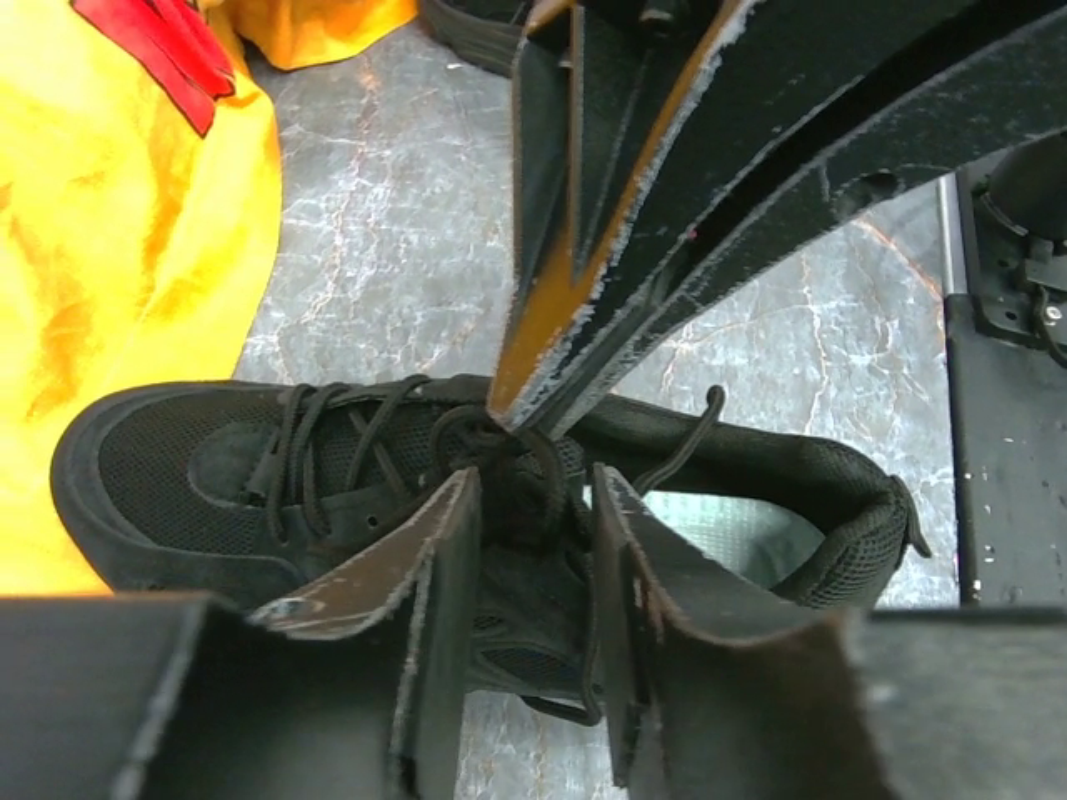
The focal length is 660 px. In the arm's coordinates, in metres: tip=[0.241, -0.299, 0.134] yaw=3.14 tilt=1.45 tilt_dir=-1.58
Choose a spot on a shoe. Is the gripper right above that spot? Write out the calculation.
Shoe: pixel (235, 490)
Going straight down, the gripper lands at: (532, 516)
Error right in the picture ≈ -0.089 m
Error up in the picture ≈ 0.019 m
Picture right, in the arm's axes = (cos(yaw), sin(yaw)) = (cos(3.14), sin(3.14)) = (-1.000, 0.002)
Picture up, in the arm's axes = (-sin(yaw), cos(yaw)) = (-0.002, -1.000)
Move = error right · picture right + error up · picture up = -0.089 · (-1.000, 0.002) + 0.019 · (-0.002, -1.000) = (0.089, -0.019) m
New position = tip + move = (0.241, -0.299) + (0.089, -0.019) = (0.330, -0.318) m
Distance to move = √(0.089² + (-0.019)²) = 0.091 m
Lined up (within 0.02 m)? 0.091 ≥ 0.02, so no
